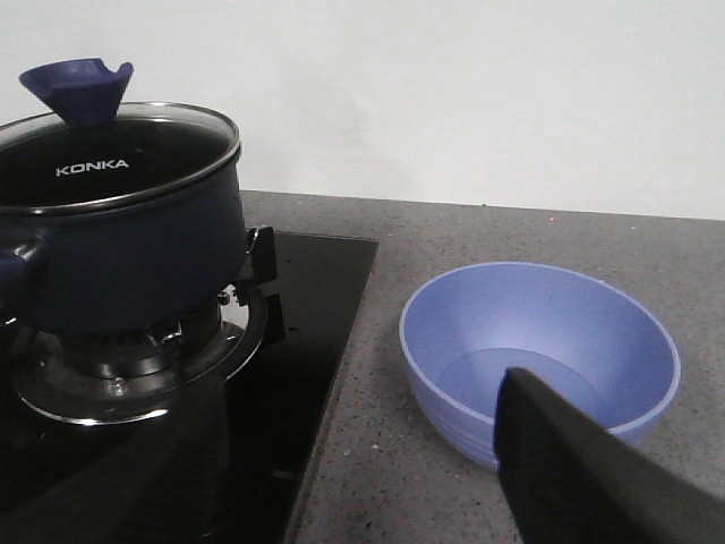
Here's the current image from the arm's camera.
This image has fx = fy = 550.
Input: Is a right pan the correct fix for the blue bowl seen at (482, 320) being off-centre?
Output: Yes
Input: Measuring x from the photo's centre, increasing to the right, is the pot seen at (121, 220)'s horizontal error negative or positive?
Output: Negative
